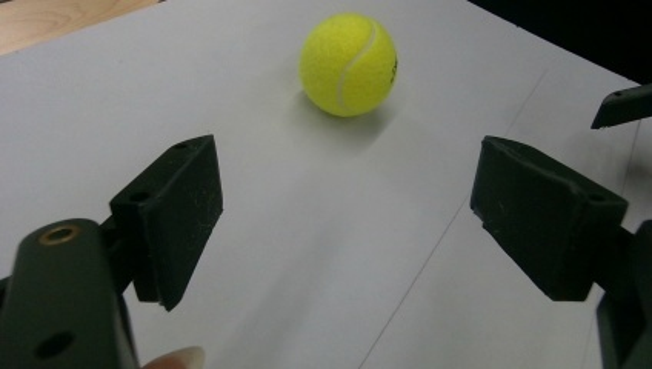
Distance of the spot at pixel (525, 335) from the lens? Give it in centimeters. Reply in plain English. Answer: The camera is 17.7 centimeters from the spot at pixel (525, 335).
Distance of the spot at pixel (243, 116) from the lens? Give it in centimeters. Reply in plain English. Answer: The camera is 22.8 centimeters from the spot at pixel (243, 116).
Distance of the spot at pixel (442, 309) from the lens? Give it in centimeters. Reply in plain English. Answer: The camera is 17.7 centimeters from the spot at pixel (442, 309).
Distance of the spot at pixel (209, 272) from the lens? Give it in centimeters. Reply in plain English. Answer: The camera is 16.5 centimeters from the spot at pixel (209, 272).
